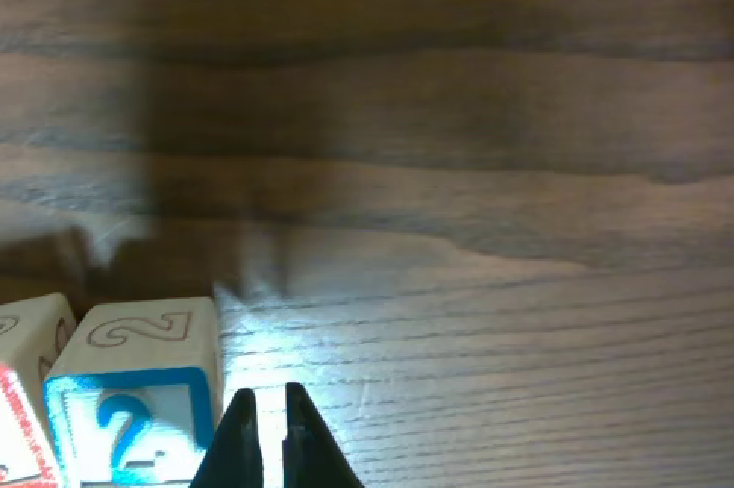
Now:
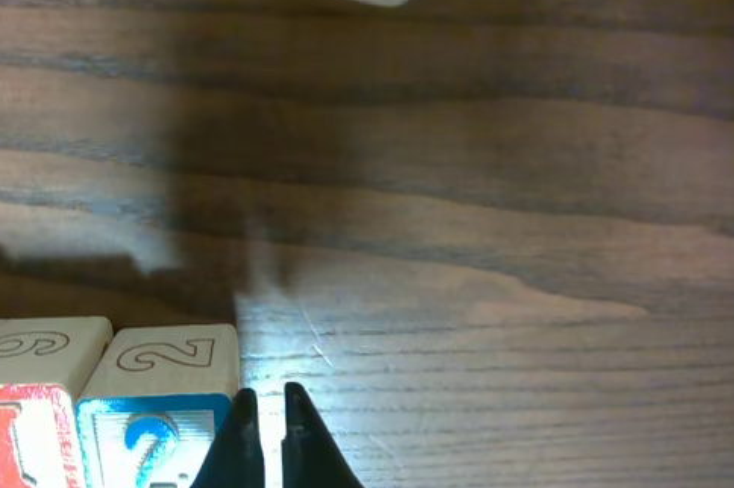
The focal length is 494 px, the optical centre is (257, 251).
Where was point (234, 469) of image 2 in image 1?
on the gripper
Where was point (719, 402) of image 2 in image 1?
[665, 355]
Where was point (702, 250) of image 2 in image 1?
[640, 200]
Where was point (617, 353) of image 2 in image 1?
[560, 312]
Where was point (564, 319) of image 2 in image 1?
[502, 280]
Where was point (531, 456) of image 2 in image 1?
[479, 422]
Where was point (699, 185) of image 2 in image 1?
[633, 132]
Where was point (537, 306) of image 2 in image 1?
[473, 269]
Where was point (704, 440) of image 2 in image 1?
[652, 394]
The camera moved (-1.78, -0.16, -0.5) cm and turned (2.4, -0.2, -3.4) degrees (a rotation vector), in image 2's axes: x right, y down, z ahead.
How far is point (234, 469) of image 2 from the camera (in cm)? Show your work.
Match in image 1: it moves with the camera, so can't triangulate
Estimated depth ≈ 6.5 cm
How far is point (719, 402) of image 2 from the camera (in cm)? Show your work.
Match in image 1: (665, 355)
Lens distortion: small
With the camera's turn undone = (665, 355) rotated by (-2.4, 0.2, 3.4) degrees = (665, 402)
Shift in x = 665 - 719 = -54 px
Pixels from centre = 665 - 257 = 408 px
Depth = (focal length · move right - pixels from centre · move ahead) / shift = (494 · (-1.78) - 408 · (-0.5)) / (-54) = (-879.32 - (-204)) / (-54) = -675.32 / (-54) = 12.5 cm
